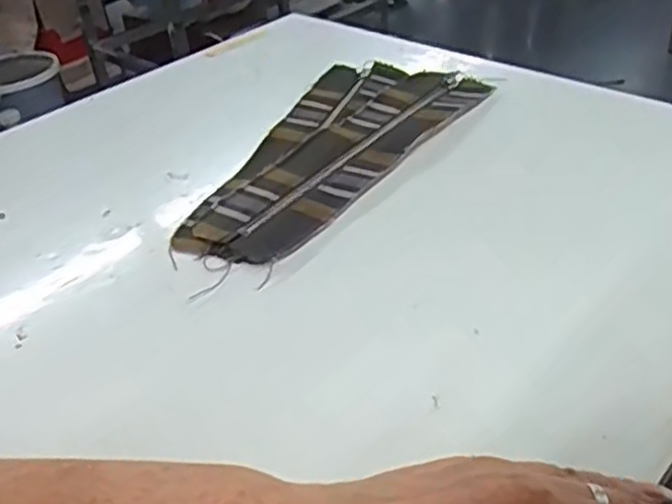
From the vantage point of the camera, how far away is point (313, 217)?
17.08 inches

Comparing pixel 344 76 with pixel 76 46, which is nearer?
pixel 344 76

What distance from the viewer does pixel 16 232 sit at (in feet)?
1.672

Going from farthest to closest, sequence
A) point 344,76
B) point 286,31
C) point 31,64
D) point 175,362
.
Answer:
point 31,64 > point 286,31 > point 344,76 > point 175,362

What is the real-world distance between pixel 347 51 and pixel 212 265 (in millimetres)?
331

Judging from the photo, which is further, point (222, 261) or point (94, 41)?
point (94, 41)

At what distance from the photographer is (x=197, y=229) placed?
43.1 centimetres

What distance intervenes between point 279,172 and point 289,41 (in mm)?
243

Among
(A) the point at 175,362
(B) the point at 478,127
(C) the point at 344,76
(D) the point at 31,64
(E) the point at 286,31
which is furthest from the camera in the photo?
(D) the point at 31,64

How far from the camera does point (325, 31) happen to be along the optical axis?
66.1 cm

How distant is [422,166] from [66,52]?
1958 millimetres

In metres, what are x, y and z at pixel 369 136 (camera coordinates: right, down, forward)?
(0.023, -0.079, 0.497)

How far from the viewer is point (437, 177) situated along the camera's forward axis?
1.538 feet

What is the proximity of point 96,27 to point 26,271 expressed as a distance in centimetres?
197.7

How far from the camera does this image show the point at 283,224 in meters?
0.431

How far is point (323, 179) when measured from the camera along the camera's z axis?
0.457 m

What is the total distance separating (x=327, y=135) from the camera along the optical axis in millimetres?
494

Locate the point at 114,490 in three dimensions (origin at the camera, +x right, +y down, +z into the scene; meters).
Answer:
(-0.067, 0.072, 0.221)

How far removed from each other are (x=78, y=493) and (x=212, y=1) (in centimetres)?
234.0

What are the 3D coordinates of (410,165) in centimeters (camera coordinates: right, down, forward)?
(4.8, -5.6, 46.7)

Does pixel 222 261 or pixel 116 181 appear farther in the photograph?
pixel 116 181

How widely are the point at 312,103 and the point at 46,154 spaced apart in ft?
0.682

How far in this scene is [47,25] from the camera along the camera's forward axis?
2.201 m
